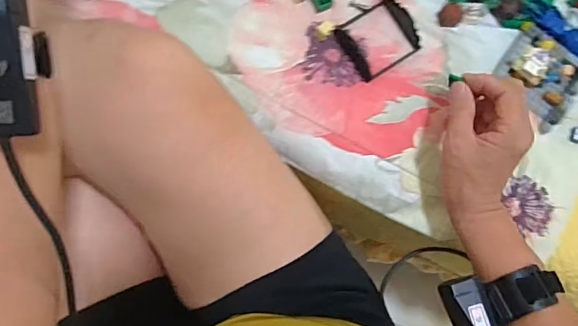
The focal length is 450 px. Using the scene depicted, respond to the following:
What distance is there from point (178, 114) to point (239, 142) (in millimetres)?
55

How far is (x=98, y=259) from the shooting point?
0.439m

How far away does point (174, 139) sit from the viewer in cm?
35.3

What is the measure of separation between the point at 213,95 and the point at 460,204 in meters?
0.239

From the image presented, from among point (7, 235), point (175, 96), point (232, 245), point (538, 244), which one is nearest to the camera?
point (7, 235)

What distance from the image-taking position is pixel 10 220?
25.2cm

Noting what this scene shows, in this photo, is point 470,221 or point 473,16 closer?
point 470,221

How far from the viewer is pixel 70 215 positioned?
418 millimetres

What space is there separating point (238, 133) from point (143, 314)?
221 millimetres

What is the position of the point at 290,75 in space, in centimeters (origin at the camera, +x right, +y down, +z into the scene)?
(0.2, -8.5, 45.6)

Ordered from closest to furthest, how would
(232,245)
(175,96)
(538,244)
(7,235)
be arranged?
(7,235)
(175,96)
(232,245)
(538,244)

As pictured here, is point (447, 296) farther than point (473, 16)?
No

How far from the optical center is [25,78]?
0.738 feet

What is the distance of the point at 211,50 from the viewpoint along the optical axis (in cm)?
44.5

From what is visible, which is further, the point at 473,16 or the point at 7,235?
the point at 473,16

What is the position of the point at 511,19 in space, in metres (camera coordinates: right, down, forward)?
(0.239, -0.153, 0.502)

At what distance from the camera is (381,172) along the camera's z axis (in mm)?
459

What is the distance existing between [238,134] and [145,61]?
9.0 centimetres

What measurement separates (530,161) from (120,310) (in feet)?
1.455

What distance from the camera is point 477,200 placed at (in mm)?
403

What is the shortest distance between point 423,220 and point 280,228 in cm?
15.4

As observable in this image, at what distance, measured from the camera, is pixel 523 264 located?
0.385 m

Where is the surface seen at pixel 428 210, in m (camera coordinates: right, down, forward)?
(0.145, 0.050, 0.470)
